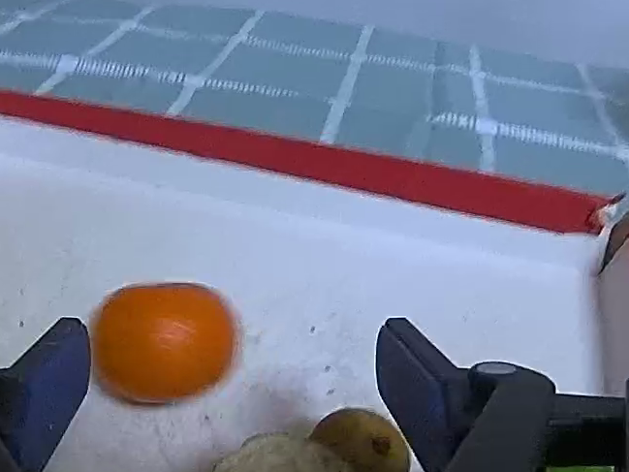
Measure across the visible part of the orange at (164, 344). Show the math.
Physical size ≈ 3.5 cm
Endpoints: (164, 283), (164, 402)
Apparent size = 402 - 283 = 119 px
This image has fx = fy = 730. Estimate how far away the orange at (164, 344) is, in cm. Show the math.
Depth = focal length * physical size / apparent size = 730 * 3.5 / 119 = 21.5 cm
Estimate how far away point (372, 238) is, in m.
0.296
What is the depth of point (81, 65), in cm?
47.8
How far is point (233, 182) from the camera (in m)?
0.316
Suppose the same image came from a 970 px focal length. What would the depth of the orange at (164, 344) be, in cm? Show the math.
Depth = focal length * physical size / apparent size = 970 * 3.5 / 119 = 28.5 cm
